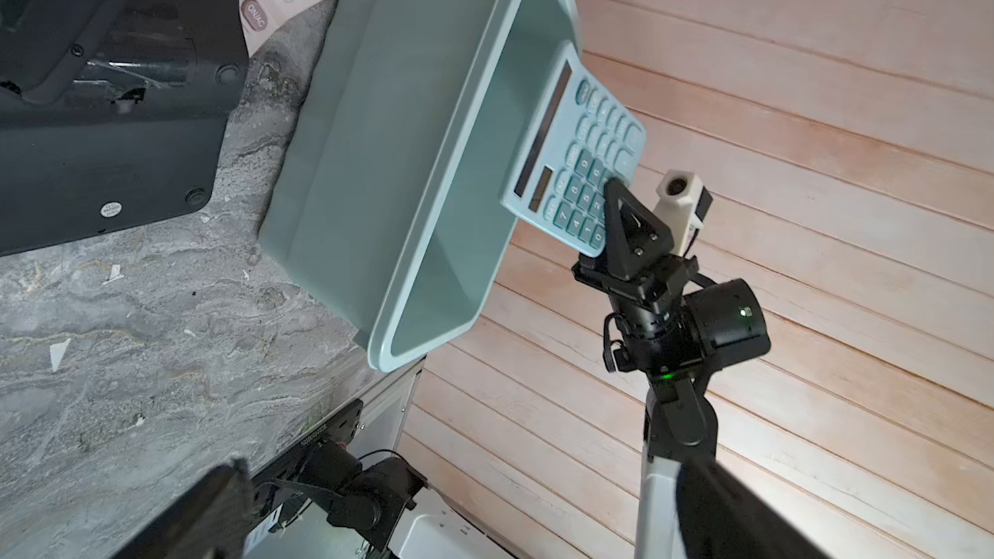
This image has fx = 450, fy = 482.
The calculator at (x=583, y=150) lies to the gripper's right.
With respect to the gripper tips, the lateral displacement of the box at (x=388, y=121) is 5 centimetres left.
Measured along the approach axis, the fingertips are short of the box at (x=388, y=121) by 22 centimetres.
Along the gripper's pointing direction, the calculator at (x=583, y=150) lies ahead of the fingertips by 24 centimetres.
